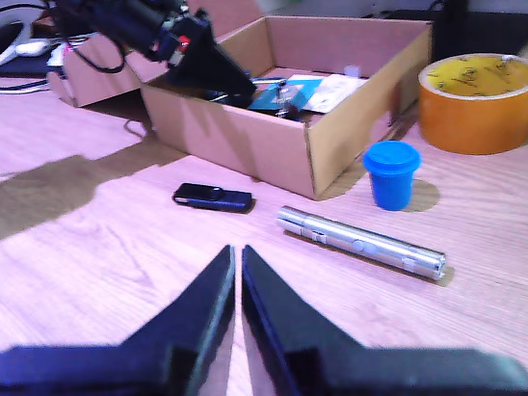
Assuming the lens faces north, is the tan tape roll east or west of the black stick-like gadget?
east

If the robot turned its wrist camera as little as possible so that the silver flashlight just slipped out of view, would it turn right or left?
left

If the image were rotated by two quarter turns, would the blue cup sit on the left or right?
left

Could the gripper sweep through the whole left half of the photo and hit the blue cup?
no

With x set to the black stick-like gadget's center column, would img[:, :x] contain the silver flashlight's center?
no

